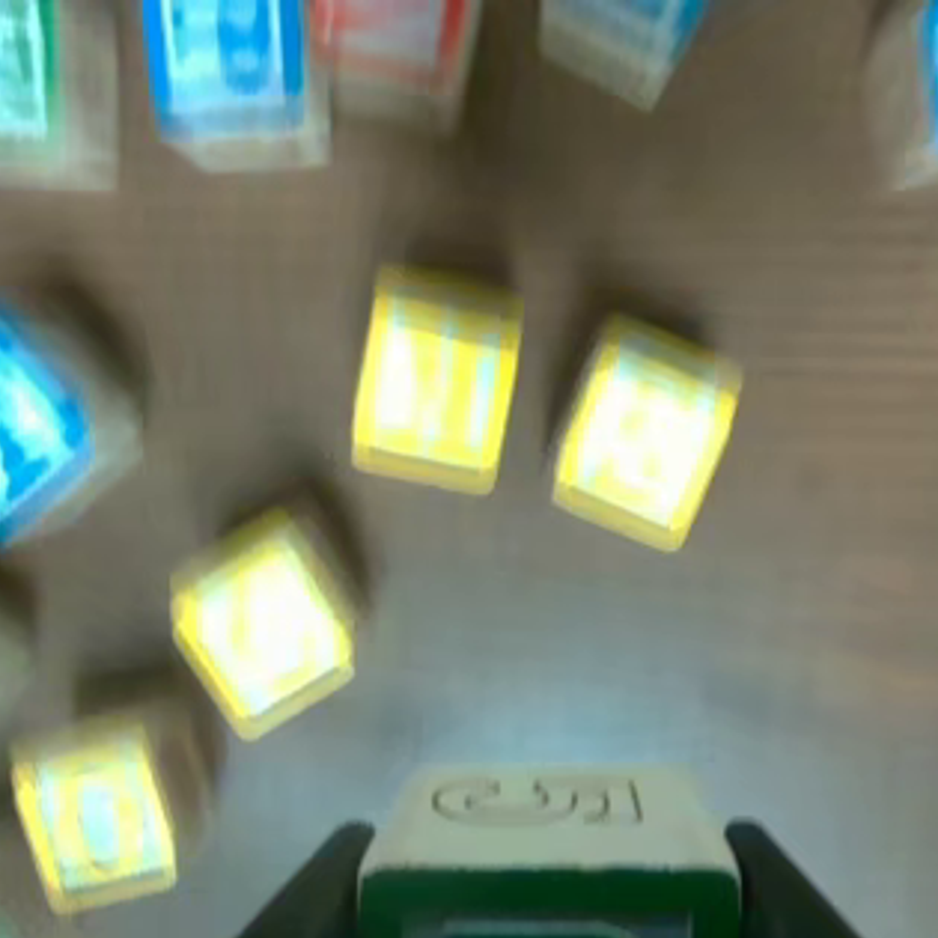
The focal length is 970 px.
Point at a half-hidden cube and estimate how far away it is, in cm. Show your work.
Location: (546, 873)
Edge pixels: (358, 918), (736, 918)
Size in pixels = 736 - 358 = 378 px
Real size ≈ 2.8 cm
Distance from the camera = focal length · real size / size in pixels = 970 · 2.8 / 378 = 7.2 cm
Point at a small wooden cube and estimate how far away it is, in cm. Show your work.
Location: (263, 600)
Edge pixels: (195, 668), (337, 580)
Size in pixels = √((337 - 195)² + (668 - 580)²) = 167 px
Real size ≈ 3.5 cm
Distance from the camera = focal length · real size / size in pixels = 970 · 3.5 / 167 = 20.3 cm
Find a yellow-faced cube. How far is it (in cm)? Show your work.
Location: (647, 433)
Edge pixels: (576, 407), (715, 460)
Size in pixels = √((715 - 576)² + (460 - 407)²) = 149 px
Real size ≈ 3.1 cm
Distance from the camera = focal length · real size / size in pixels = 970 · 3.1 / 149 = 20.2 cm
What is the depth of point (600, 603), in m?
0.235
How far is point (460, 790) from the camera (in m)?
0.087
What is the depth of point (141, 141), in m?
0.215
